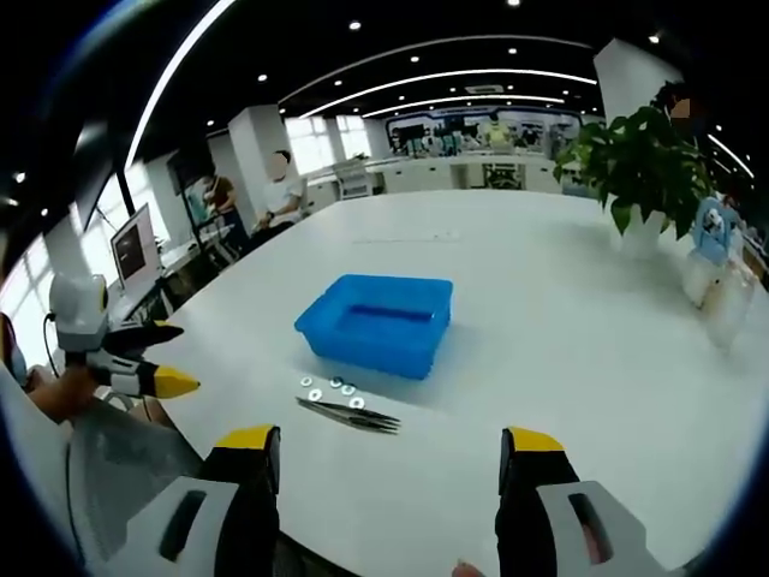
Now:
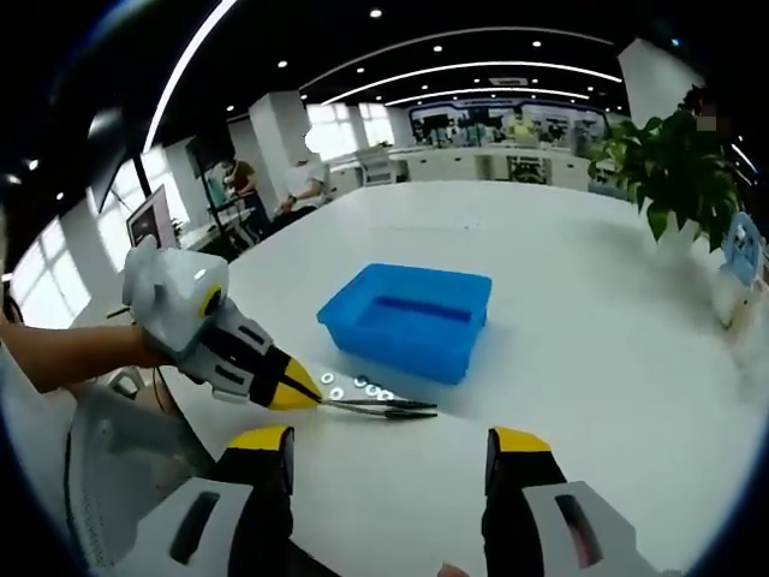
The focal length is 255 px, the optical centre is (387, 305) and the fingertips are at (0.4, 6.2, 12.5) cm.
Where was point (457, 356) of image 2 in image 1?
[422, 354]
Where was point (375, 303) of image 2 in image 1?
[348, 311]
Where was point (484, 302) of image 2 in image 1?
[447, 303]
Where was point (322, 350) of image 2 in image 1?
[300, 356]
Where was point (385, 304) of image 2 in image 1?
[356, 312]
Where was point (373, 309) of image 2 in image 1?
[346, 317]
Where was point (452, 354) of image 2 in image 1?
[417, 352]
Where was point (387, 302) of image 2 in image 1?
[358, 309]
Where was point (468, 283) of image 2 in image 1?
[431, 287]
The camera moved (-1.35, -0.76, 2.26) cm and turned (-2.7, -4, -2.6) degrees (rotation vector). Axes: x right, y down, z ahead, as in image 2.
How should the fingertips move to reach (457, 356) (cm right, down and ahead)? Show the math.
Same point in image 1: (422, 354)
Lens distortion: too large to triangulate
Depth by eye ≈ 20.1 cm
Right of the camera ≈ 5.7 cm
Down from the camera ≈ 4.1 cm
From the fingertips = (right, down, depth) − fingertips = (5.7, 4.1, 20.1) − (0.4, 6.2, 12.5) = (5.3, -2.1, 7.6) cm
Would the fingertips close on that exact spot? no
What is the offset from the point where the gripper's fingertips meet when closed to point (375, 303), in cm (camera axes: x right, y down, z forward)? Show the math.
Same point in image 1: (348, 311)
Lens distortion: small
Corrected for the turn = (348, 311) rotated by (2.7, 4, 2.6) degrees = (366, 298)
Disparity in x = 366 − 375 = -9 px, too small to triangulate
Depth by eye ≈ 35.0 cm
Right of the camera = (x − centre x) × depth / focal length = (375 − 387) × 35.0 / 255 = -1.6 cm
Down from the camera = (y − centre y) × depth / focal length = (303 − 305) × 35.0 / 255 = -0.3 cm
From the fingertips = (right, down, depth) − fingertips = (-1.6, -0.3, 35.0) − (0.4, 6.2, 12.5) = (-2.0, -6.5, 22.5) cm
Would the fingertips close on that exact spot? no
